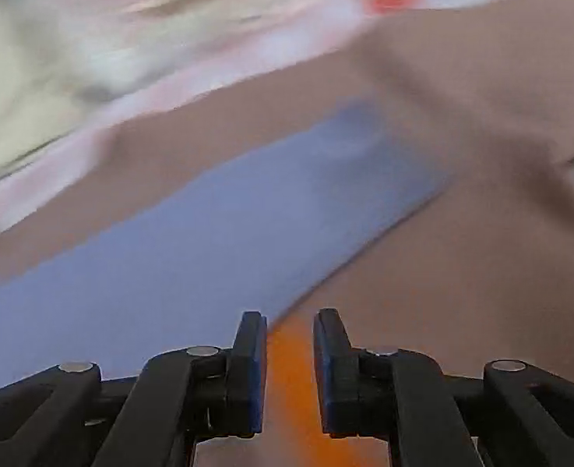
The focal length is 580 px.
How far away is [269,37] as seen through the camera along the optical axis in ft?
1.245

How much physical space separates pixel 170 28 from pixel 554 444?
13.86 inches

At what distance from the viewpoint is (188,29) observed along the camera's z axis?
0.364m

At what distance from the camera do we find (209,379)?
0.101 m

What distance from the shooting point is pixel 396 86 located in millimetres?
293

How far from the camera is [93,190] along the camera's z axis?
1.057ft

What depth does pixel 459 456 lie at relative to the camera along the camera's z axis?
0.070m

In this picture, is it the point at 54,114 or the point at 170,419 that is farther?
the point at 54,114

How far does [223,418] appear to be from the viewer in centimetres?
9.7

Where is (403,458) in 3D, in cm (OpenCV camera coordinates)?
(1.5, 2.9, 7.0)

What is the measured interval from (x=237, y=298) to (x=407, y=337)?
7.3 cm

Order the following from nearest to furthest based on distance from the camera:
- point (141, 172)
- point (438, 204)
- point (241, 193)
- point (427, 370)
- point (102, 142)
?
point (427, 370)
point (438, 204)
point (241, 193)
point (141, 172)
point (102, 142)

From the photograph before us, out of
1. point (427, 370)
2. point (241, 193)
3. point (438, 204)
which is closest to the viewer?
point (427, 370)

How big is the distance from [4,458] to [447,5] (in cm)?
35.5

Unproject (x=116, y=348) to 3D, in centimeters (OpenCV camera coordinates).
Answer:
(-7.3, 5.1, 24.1)

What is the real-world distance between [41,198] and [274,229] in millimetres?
175

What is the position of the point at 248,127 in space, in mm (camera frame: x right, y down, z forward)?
(-21, -57, 313)

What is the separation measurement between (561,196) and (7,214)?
32.4 centimetres

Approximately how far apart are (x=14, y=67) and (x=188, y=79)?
0.128 m

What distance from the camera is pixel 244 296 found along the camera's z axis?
0.239m

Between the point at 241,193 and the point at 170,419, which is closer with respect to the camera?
the point at 170,419

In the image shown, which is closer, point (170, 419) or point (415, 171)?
point (170, 419)

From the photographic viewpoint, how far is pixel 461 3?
13.38 inches
